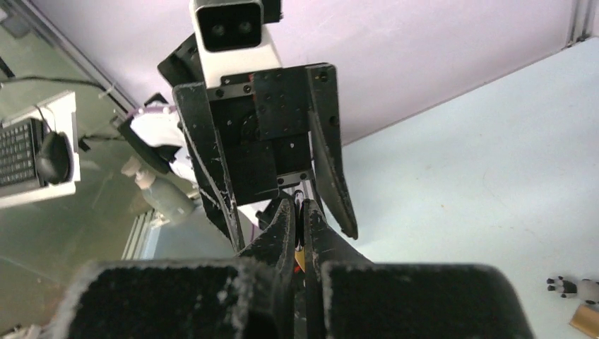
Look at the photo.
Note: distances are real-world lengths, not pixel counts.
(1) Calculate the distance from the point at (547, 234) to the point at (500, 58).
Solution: 50.0 centimeters
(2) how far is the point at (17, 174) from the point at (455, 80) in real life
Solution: 102.9 centimeters
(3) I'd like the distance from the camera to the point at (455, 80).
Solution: 77.9 centimeters
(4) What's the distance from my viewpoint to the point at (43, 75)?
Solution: 61.9 centimeters
